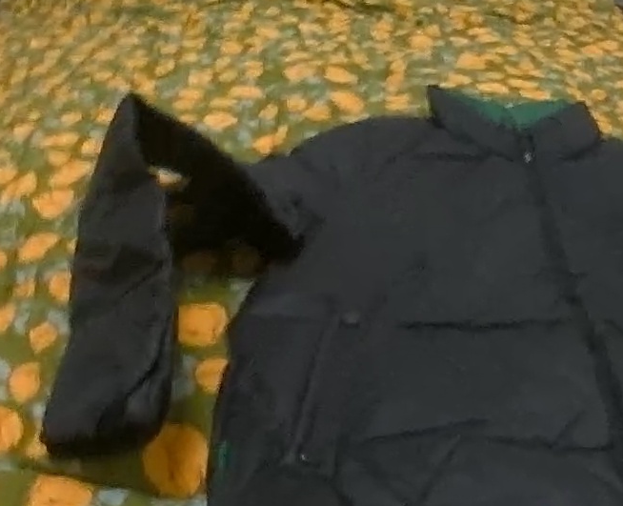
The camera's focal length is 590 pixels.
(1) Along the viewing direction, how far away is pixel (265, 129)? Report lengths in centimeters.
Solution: It's 70.4 centimeters away.
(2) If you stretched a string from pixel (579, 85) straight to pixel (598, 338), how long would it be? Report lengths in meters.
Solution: Somewhere around 0.639 meters.
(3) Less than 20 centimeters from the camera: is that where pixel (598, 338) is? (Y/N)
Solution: N
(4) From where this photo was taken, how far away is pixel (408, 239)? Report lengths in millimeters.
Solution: It's 503 millimeters away.
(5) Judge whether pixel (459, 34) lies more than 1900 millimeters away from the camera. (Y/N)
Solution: N
